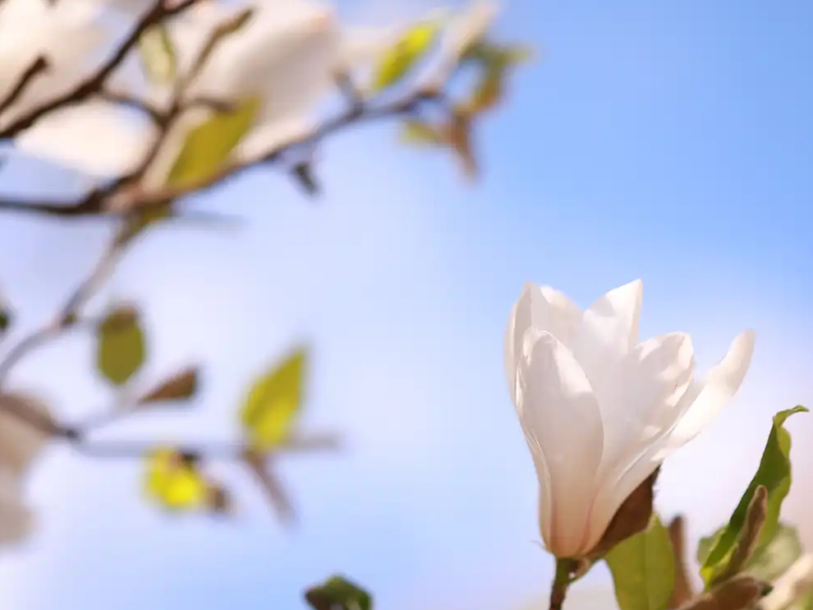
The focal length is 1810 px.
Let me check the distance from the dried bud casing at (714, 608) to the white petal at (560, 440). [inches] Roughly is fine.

Just about 2 inches.

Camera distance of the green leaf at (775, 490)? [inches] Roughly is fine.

It's 18 inches away.

